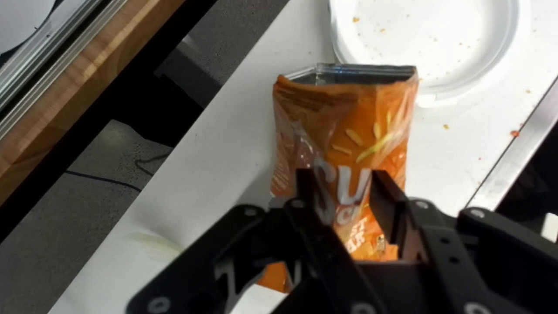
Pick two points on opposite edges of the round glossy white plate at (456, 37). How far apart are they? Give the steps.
Actual size: about 13.3 cm
Edge pixels: (335, 53), (517, 53)
Size in pixels = 517 - 335 = 182 px
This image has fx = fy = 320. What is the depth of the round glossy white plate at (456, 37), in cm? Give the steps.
Distance = focal length * actual size / size in pixels = 320 * 13.3 / 182 = 23.4 cm
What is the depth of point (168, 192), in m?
0.245
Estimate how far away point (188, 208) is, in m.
0.244
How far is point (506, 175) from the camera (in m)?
0.235
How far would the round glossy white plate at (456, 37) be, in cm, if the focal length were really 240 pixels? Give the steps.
Distance = focal length * actual size / size in pixels = 240 * 13.3 / 182 = 17.5 cm
